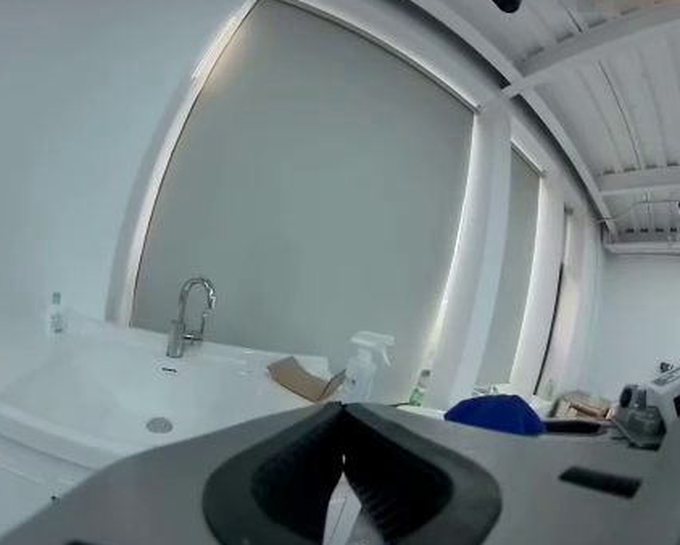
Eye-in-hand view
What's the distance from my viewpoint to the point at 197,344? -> 68.4 centimeters
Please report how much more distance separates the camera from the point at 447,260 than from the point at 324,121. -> 33.1 centimeters
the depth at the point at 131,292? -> 74.3 centimeters
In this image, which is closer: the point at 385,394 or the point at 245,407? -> the point at 245,407
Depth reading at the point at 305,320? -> 102.6 centimeters
